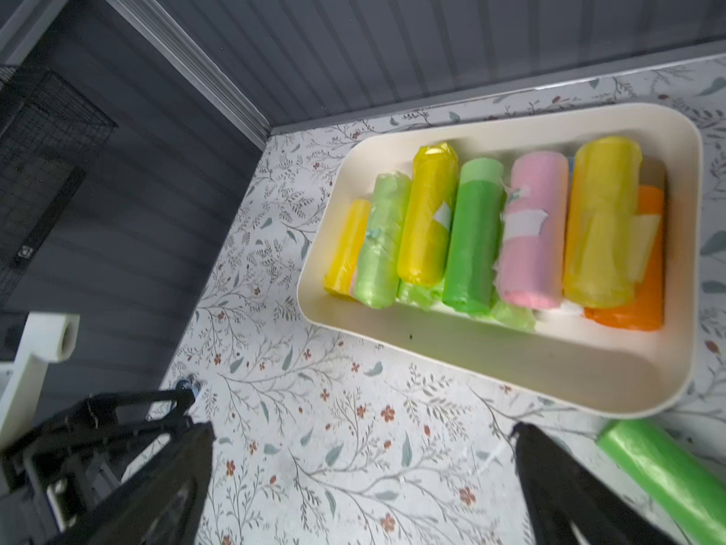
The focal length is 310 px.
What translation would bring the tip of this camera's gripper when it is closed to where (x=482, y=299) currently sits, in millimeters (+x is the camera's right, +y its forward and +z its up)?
(106, 180, 26)

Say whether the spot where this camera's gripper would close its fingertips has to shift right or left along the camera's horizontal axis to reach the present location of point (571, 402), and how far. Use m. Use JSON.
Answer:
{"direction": "right", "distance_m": 0.150}

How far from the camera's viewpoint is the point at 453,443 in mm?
316

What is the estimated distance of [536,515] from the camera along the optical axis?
0.279ft

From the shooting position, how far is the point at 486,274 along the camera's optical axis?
28.1 centimetres

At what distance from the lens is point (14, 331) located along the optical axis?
19.8 cm

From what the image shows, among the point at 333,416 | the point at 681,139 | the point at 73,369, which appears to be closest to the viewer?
the point at 681,139

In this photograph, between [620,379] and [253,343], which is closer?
[620,379]

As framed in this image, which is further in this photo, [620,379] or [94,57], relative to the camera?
[94,57]

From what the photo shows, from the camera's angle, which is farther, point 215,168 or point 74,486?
point 215,168

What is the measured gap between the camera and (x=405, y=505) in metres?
0.317

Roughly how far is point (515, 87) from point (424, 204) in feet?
0.853

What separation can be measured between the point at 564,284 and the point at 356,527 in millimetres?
312

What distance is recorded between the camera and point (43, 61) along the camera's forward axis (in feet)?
1.470

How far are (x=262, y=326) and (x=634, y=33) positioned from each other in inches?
24.23

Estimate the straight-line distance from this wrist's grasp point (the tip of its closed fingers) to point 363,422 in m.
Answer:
0.298

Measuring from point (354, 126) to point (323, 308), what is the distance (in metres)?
0.356

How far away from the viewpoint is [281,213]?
1.948 feet

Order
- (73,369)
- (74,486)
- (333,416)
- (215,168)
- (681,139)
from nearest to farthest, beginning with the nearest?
(74,486), (681,139), (333,416), (73,369), (215,168)

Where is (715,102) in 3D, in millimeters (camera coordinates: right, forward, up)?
(364, 308, 163)

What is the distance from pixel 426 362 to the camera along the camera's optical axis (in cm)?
35.8

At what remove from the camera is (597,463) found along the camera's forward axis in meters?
0.258

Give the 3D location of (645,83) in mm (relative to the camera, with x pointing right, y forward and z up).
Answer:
(330, 349, 205)

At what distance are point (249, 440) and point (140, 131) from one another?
1.764 feet

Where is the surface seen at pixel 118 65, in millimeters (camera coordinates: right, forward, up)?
(-418, 520, 331)

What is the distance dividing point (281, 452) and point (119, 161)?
0.534 m

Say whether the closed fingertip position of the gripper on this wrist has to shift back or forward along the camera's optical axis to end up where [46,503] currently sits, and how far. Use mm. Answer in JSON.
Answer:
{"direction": "forward", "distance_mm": 63}
